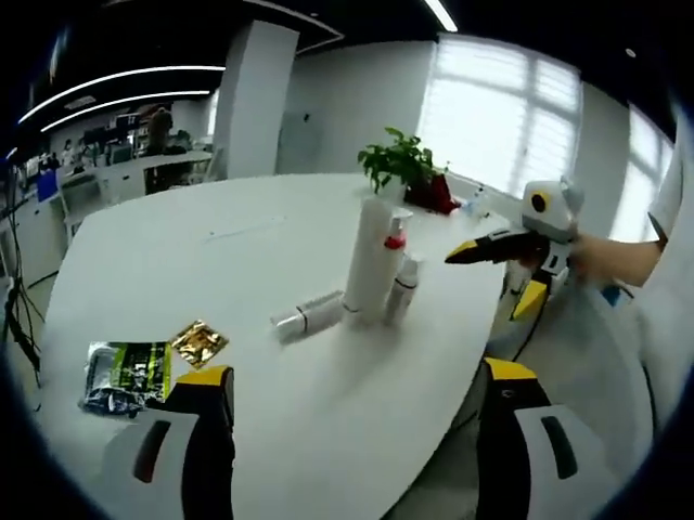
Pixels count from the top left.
greater camera distance (the spot at 377,451, the spot at 505,196) = spot at 505,196
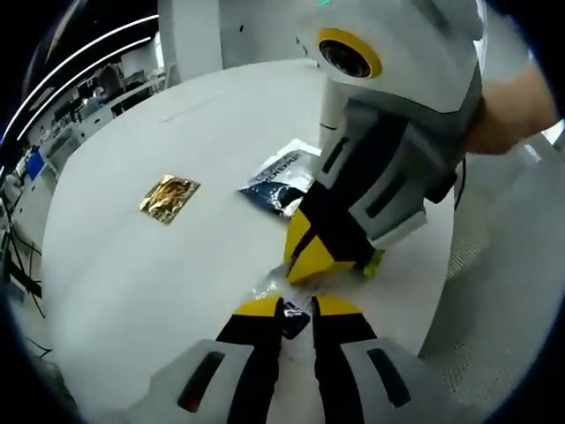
greater camera distance (the spot at 267,250, the spot at 300,138) = spot at 300,138
